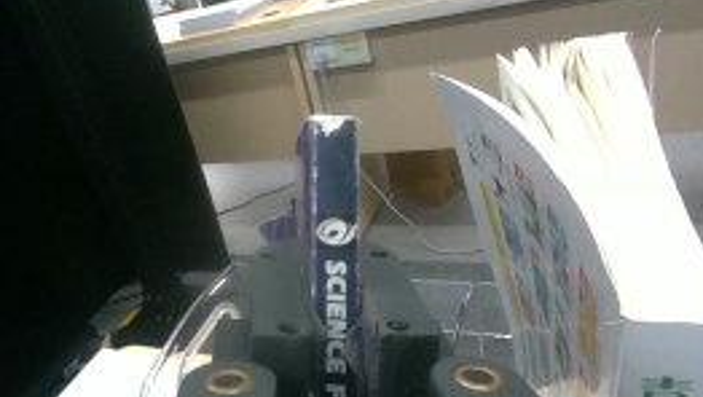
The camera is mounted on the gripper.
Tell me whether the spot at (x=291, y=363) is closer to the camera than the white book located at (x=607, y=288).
yes

